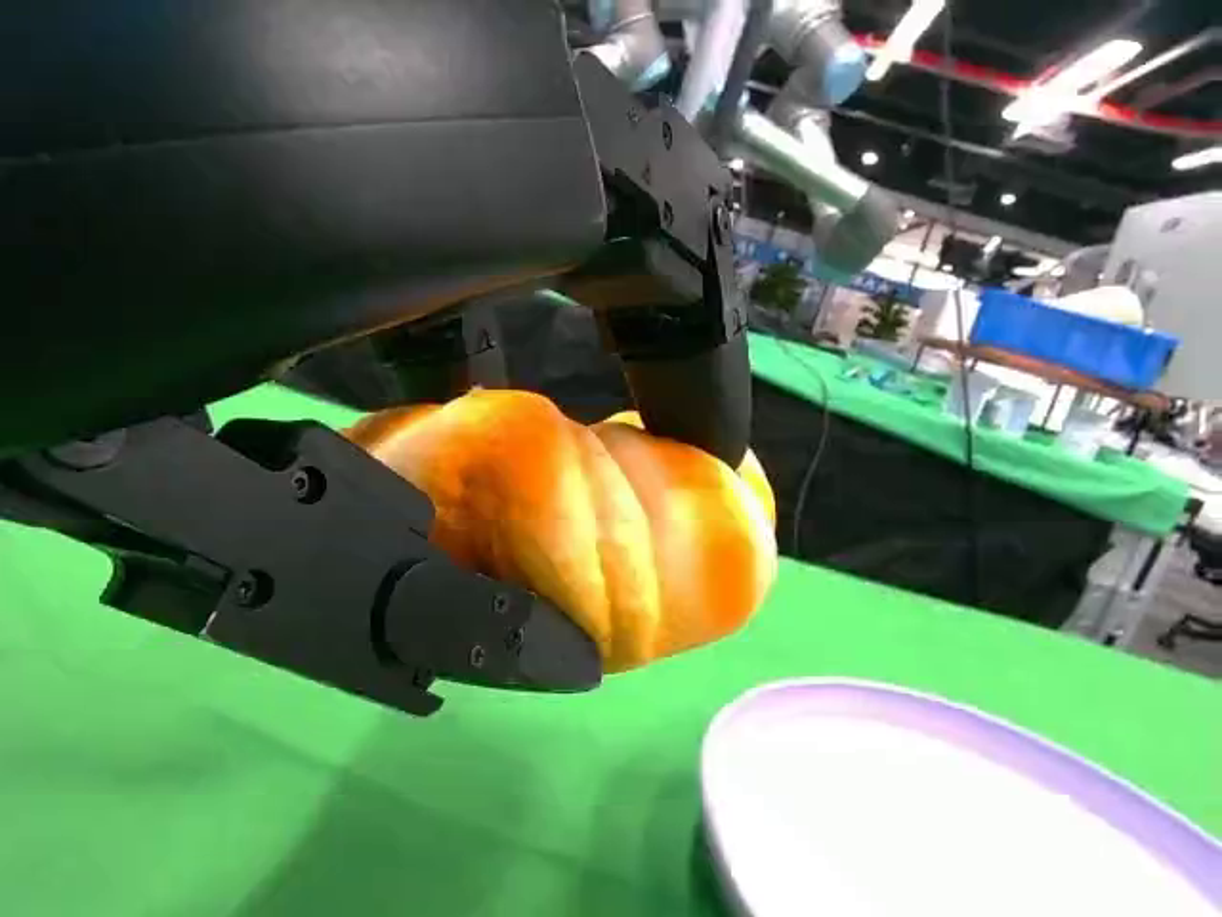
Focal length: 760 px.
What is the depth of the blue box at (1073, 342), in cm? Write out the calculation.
Actual size ≈ 6.6 cm
Opposite edges: (1067, 366), (1080, 316)
Size in pixels = √((1080 − 1067)² + (366 − 316)²) = 52 px
Distance from the camera = focal length × actual size ÷ size in pixels = 760 × 6.6 ÷ 52 = 96.5 cm
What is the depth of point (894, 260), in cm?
546.3
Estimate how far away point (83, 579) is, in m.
0.271
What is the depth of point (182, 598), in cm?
8.1
